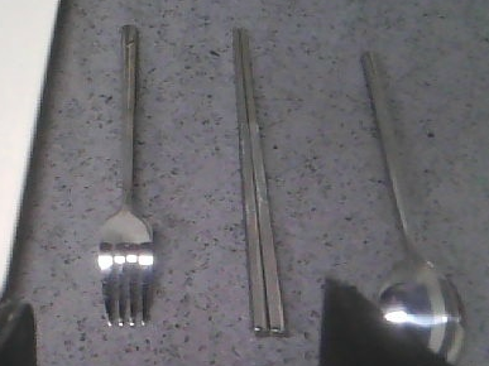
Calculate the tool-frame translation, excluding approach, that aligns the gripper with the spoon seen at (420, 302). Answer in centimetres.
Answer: right by 10.6 / down by 7.8
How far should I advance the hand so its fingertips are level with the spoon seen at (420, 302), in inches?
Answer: 5.5
